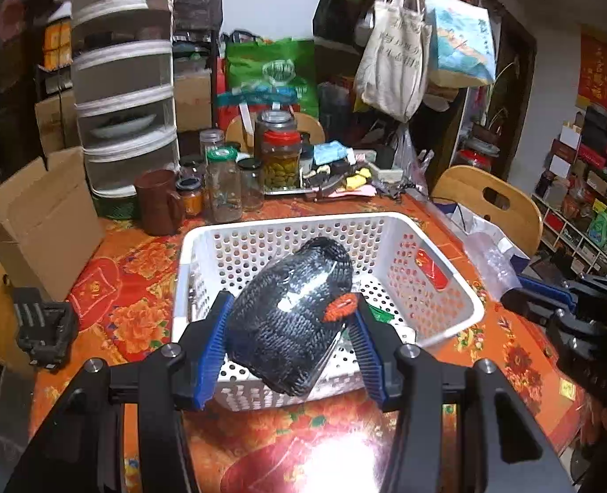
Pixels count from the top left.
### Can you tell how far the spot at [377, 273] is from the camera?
44.2 centimeters

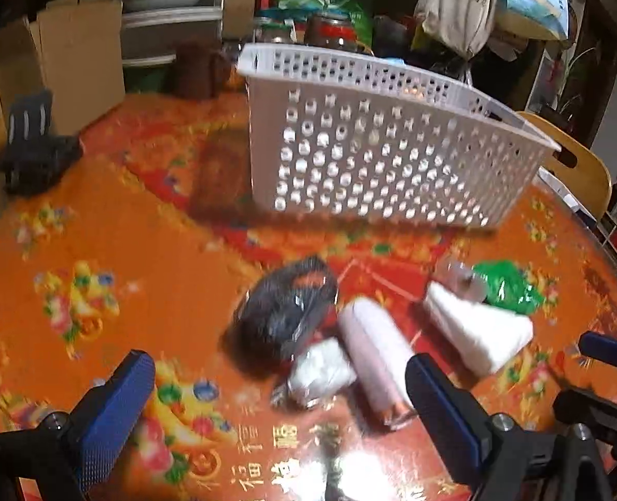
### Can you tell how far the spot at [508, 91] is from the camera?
98.9 centimeters

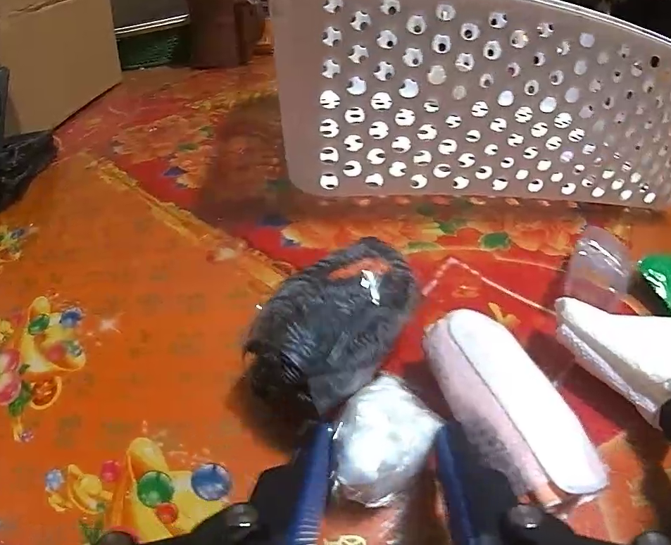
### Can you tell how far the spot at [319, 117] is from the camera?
19.5 centimeters

